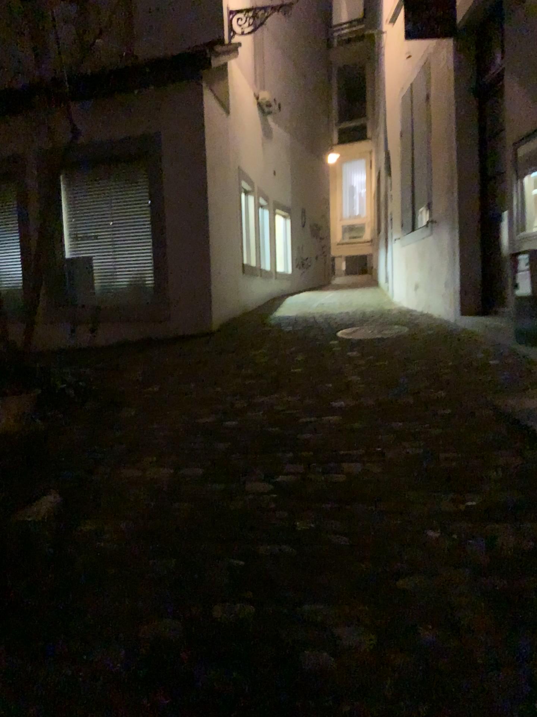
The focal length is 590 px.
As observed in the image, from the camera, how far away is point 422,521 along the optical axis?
2.10 metres

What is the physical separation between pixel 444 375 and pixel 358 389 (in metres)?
0.60

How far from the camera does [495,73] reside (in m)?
4.57

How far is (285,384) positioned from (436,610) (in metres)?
2.38

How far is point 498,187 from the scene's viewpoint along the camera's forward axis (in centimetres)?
462

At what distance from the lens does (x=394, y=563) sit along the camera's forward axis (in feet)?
6.15

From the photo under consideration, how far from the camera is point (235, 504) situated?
2270 mm

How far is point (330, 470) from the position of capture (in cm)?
255

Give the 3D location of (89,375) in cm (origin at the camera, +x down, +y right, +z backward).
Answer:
(18, -130, -436)

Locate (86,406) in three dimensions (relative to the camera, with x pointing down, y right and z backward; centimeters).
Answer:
(34, -111, -365)

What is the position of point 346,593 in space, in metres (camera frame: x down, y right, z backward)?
(0.71, 0.23, -1.74)

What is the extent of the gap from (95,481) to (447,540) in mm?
1444

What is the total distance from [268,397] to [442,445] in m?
1.23

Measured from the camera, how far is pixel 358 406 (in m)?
3.38

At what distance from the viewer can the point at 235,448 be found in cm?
286

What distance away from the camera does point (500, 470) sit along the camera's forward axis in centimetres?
239
